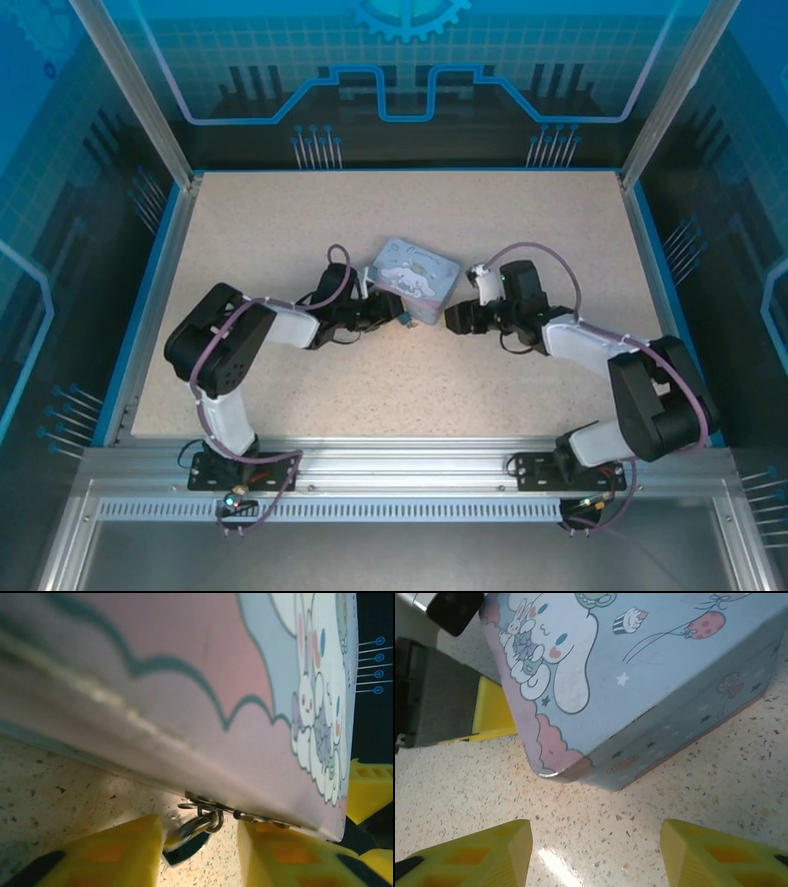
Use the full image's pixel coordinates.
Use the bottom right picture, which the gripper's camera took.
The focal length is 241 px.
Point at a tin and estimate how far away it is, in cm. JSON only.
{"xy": [641, 684], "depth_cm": 9.8}
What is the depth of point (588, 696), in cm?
10.9
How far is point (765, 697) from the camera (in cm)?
14.1
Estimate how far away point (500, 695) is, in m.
0.147
